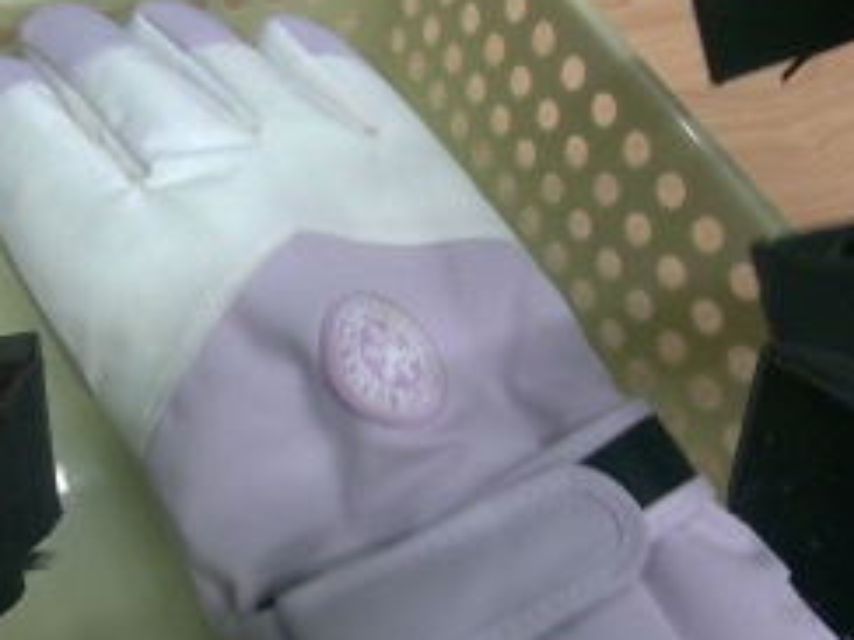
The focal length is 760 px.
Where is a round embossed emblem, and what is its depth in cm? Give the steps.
Pixel: (379, 361)
Endpoints: (330, 313), (432, 414)
Apparent span = √((432 − 330)² + (414 − 313)²) = 144 px
Physical span ≈ 2.9 cm
Distance from the camera = focal length × physical span / apparent span = 760 × 2.9 / 144 = 15.3 cm
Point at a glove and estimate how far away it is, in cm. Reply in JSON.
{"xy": [495, 599], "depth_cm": 13.4}
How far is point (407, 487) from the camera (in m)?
0.147
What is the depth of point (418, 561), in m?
0.137
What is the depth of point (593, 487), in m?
0.147
